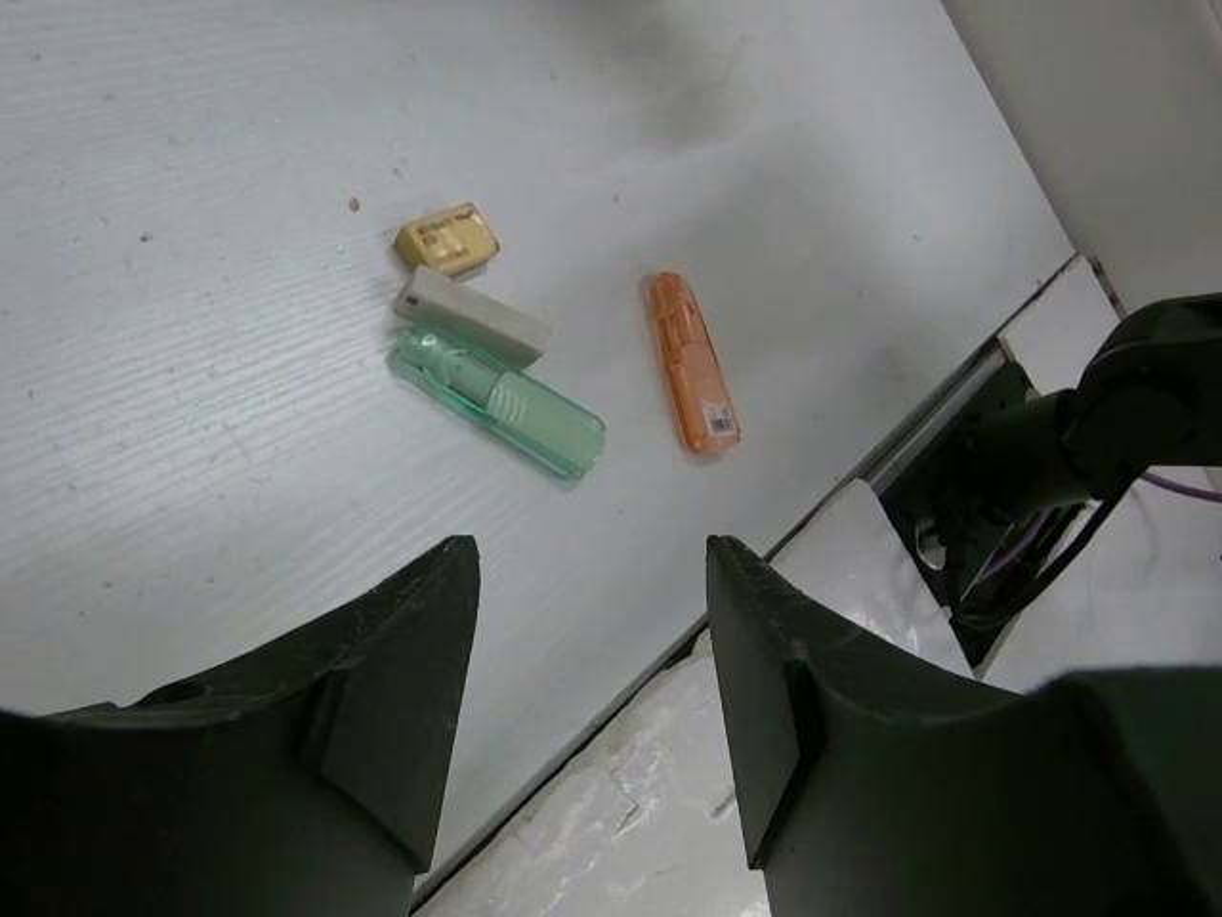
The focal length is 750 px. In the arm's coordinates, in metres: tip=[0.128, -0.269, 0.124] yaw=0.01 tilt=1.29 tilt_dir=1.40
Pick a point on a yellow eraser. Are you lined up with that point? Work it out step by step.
Yellow eraser: pixel (451, 239)
Where the gripper would land if lowered straight down: (404, 625)
Error right in the picture ~ -0.001 m
Error up in the picture ~ 0.140 m
Picture right, in the arm's axes = (cos(yaw), sin(yaw)) = (cos(0.01), sin(0.01)) = (1.000, 0.010)
Picture up, in the arm's axes = (-sin(yaw), cos(yaw)) = (-0.010, 1.000)
Move = error right * picture right + error up * picture up = -0.001 * (1.000, 0.010) + 0.140 * (-0.010, 1.000) = (-0.002, 0.140) m
New position = tip + move = (0.128, -0.269) + (-0.002, 0.140) = (0.126, -0.129) m
Length of the move = sqrt((-0.002)**2 + 0.140**2) = 0.140 m
Lined up (within 0.02 m)? 0.140 >= 0.02, so no
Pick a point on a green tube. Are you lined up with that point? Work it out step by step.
Green tube: pixel (461, 373)
Where the gripper would land if lowered straight down: (404, 625)
Error right in the picture ~ 0.009 m
Error up in the picture ~ 0.089 m
Picture right, in the arm's axes = (cos(yaw), sin(yaw)) = (cos(0.01), sin(0.01)) = (1.000, 0.010)
Picture up, in the arm's axes = (-sin(yaw), cos(yaw)) = (-0.010, 1.000)
Move = error right * picture right + error up * picture up = 0.009 * (1.000, 0.010) + 0.089 * (-0.010, 1.000) = (0.008, 0.089) m
New position = tip + move = (0.128, -0.269) + (0.008, 0.089) = (0.136, -0.180) m
Length of the move = sqrt(0.008**2 + 0.089**2) = 0.089 m
Lined up (within 0.02 m)? 0.089 >= 0.02, so no
